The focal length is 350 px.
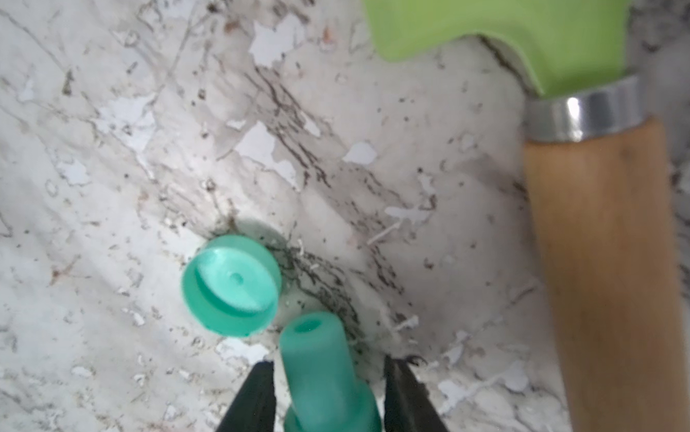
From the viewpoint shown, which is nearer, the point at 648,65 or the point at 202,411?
the point at 648,65

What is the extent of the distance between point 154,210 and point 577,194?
98 mm

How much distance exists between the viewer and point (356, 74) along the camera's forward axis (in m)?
0.08

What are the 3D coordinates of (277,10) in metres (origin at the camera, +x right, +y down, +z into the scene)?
(-0.015, -0.042, 0.072)

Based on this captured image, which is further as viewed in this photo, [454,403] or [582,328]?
[454,403]

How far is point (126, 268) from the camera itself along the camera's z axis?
0.323 ft

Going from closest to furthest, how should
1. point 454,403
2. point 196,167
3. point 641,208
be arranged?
point 641,208, point 196,167, point 454,403

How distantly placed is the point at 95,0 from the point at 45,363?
112mm

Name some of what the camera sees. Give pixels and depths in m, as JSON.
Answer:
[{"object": "teal stamp", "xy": [323, 393], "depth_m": 0.089}, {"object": "teal cap", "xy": [232, 285], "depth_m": 0.098}]

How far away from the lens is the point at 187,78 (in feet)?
0.25

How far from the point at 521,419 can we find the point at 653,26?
104 mm

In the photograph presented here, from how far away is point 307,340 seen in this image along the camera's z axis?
90mm

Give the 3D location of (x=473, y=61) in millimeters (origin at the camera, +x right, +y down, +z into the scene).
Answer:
(28, -32, 75)

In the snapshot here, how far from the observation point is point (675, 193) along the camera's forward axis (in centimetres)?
8.6

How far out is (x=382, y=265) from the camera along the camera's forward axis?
0.10 m

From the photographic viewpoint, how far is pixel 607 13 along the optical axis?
0.214 ft

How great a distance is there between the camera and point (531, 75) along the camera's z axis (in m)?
0.07
